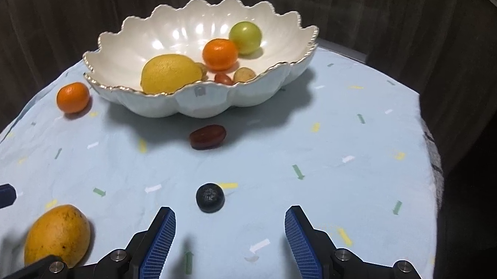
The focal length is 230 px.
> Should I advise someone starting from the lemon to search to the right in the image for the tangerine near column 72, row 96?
no
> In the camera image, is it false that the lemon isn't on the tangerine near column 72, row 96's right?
yes
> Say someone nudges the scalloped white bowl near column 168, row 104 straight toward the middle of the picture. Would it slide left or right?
right
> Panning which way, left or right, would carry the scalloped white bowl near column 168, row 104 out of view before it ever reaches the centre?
right
